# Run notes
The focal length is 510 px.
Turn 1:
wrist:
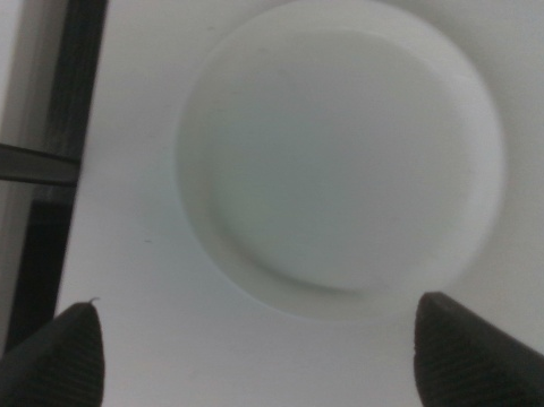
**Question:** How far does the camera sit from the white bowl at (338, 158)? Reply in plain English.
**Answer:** From where the picture was taken, the white bowl at (338, 158) is about 304 mm away.

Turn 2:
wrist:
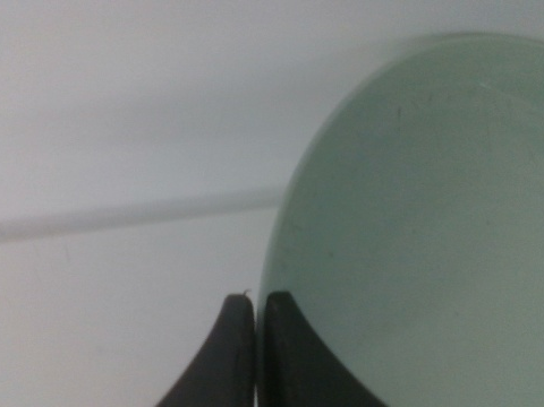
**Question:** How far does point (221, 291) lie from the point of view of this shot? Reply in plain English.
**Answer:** Point (221, 291) appears at a camera distance of 265 mm.

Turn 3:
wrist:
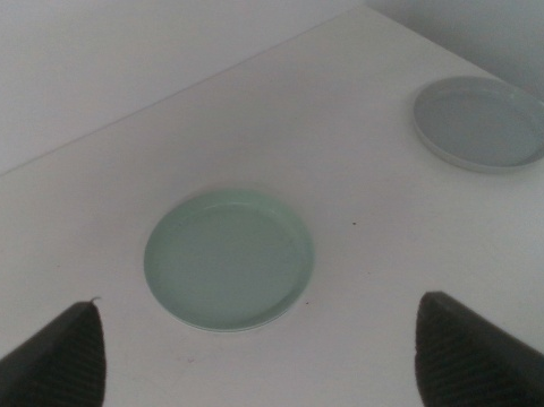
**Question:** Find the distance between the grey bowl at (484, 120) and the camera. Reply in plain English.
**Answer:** From the lens, the grey bowl at (484, 120) is about 713 mm away.

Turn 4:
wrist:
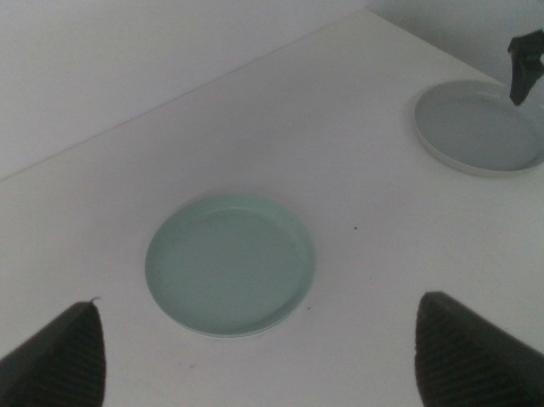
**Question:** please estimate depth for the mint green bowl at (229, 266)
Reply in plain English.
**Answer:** Judging by eye, the mint green bowl at (229, 266) is 564 mm from the camera.

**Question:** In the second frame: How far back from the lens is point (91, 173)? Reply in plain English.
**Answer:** Looking through the camera, point (91, 173) is about 251 mm away.

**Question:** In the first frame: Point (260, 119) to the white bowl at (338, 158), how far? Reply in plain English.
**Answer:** The estimated distance from the white bowl at (338, 158) to point (260, 119) is 51 mm.

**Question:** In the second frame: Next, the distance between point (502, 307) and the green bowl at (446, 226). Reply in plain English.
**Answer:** The Euclidean distance from point (502, 307) to the green bowl at (446, 226) measures 35 mm.

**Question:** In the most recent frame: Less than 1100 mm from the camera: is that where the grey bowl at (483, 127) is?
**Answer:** Yes

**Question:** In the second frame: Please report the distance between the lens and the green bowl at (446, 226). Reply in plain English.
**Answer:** The distance between the lens and the green bowl at (446, 226) is 171 mm.

